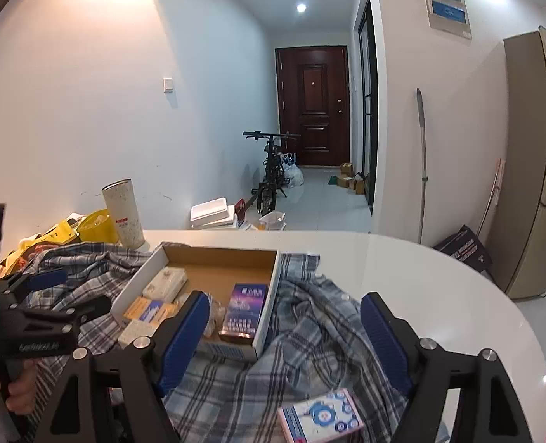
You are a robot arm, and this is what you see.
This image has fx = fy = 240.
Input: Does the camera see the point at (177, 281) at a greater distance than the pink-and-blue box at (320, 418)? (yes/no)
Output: yes
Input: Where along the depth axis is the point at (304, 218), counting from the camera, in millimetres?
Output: About 2355 mm from the camera.
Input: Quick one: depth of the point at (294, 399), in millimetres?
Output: Looks like 201 mm.
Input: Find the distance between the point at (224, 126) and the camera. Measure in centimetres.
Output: It's about 199 cm away.
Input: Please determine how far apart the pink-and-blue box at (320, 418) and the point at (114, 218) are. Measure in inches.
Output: ~23 in
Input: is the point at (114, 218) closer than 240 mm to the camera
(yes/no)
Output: no
